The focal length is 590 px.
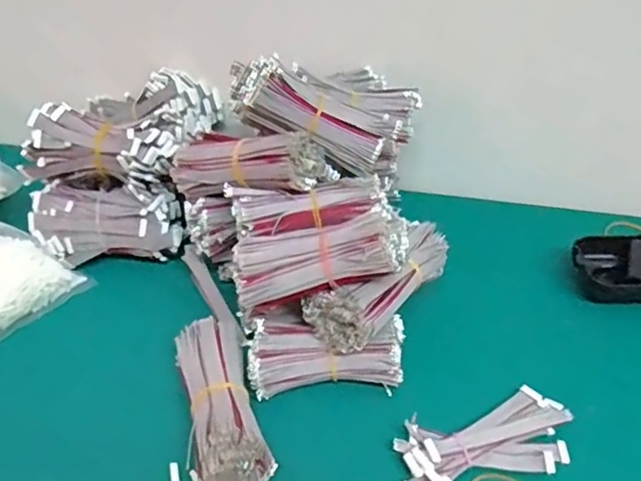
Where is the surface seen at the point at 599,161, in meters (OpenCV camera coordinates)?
(0.238, -0.068, 0.504)

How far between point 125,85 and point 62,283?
0.26 meters

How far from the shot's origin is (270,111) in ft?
1.23

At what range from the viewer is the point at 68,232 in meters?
0.45

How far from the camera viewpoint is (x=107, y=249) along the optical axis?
461 mm

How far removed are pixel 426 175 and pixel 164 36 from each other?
0.32m

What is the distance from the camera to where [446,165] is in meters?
0.52

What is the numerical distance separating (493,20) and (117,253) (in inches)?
14.02

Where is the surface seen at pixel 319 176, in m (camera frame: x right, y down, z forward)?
(-0.001, -0.042, 0.389)

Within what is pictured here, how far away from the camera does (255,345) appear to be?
364mm

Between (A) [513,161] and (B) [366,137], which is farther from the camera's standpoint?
(A) [513,161]

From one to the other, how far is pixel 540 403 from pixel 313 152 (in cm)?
20.9

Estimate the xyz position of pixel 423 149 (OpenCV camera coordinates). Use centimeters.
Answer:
(9.0, -7.9, 51.4)

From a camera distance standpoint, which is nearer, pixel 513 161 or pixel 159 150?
pixel 159 150

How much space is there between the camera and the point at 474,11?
0.48 metres

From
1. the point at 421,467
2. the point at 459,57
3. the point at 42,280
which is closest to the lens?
the point at 421,467

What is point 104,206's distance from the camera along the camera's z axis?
462mm

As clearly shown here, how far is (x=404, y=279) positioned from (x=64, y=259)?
0.879ft

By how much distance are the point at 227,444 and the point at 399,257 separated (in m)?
0.14

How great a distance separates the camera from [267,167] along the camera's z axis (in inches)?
14.64

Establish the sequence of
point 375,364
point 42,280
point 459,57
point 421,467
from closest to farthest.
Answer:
point 421,467
point 375,364
point 42,280
point 459,57

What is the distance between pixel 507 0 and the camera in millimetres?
481

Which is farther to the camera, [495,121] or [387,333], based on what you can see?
[495,121]
